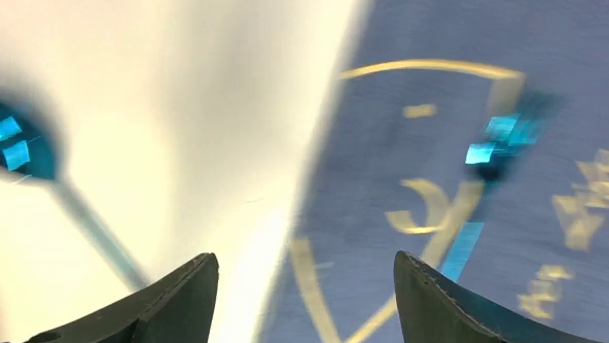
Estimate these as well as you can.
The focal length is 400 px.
my fingertips and the shiny blue spoon at (2, 132), less than 230 mm apart?
A: No
B: Yes
B: Yes
